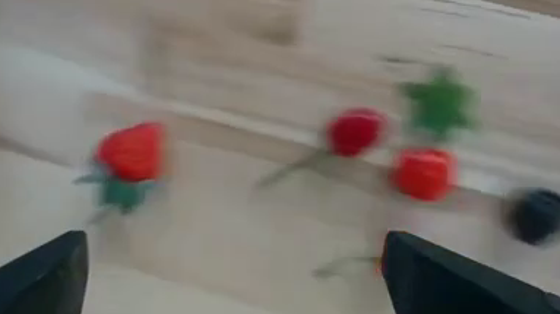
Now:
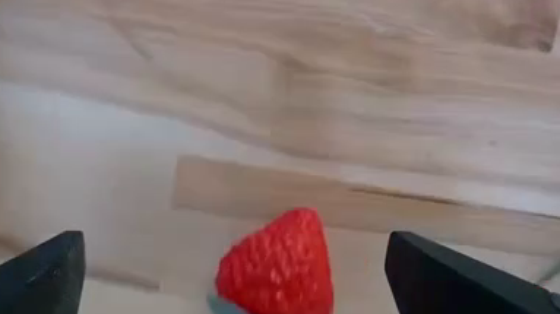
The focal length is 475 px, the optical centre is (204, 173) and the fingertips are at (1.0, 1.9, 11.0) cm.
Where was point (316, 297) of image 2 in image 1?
[149, 165]
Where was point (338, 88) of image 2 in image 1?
[180, 59]
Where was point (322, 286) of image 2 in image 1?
[154, 161]
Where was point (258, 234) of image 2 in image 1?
[123, 133]
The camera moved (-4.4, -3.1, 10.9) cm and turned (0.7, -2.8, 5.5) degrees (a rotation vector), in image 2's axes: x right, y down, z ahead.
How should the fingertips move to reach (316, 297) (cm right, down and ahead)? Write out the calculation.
Same point in image 1: (149, 165)
Lens distortion: small
Without the rotation = (149, 165) rotated by (-0.7, 2.8, -5.5) degrees = (172, 175)
Disparity in x = 172 - 316 = -144 px
Pixels from centre = 172 - 204 = -32 px
Depth = (focal length × move right - pixels from centre × move ahead) / disparity = (475 × (-4.4) - (-32) × 10.9) / (-144) = (-2090 - (-348.8)) / (-144) = -1741.2 / (-144) = 12.1 cm
Right of the camera = (x - centre x) × depth / focal length = (316 - 204) × 12.1 / 475 = 2.9 cm
Down from the camera = (y - centre y) × depth / focal length = (297 - 173) × 12.1 / 475 = 3.2 cm
From the fingertips = (right, down, depth) - fingertips = (2.9, 3.2, 12.1) - (1.0, 1.9, 11.0) = (1.9, 1.3, 1.1) cm
Between the fingers? maybe
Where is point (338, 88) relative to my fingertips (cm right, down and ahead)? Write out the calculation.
Same point in image 1: (180, 59)
Lens distortion: small
Without the rotation = (180, 59) rotated by (-0.7, 2.8, -5.5) degrees = (193, 67)
Disparity in x = 193 - 338 = -145 px
Pixels from centre = 193 - 204 = -11 px
Depth = (focal length × move right - pixels from centre × move ahead) / disparity = (475 × (-4.4) - (-11) × 10.9) / (-145) = (-2090 - (-119.9)) / (-145) = -1970.1 / (-145) = 13.6 cm
Right of the camera = (x - centre x) × depth / focal length = (338 - 204) × 13.6 / 475 = 3.8 cm
Down from the camera = (y - centre y) × depth / focal length = (88 - 173) × 13.6 / 475 = -2.4 cm
From the fingertips = (right, down, depth) - fingertips = (3.8, -2.4, 13.6) - (1.0, 1.9, 11.0) = (2.8, -4.3, 2.6) cm
Between the fingers? no
